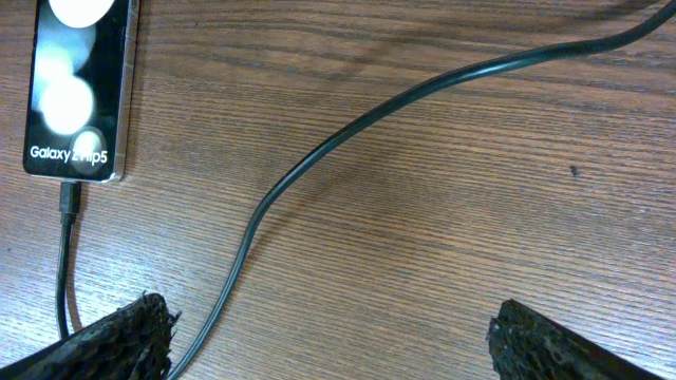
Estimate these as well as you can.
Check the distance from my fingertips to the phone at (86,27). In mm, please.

approximately 220 millimetres

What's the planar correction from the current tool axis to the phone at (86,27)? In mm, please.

left 146 millimetres, then up 74 millimetres

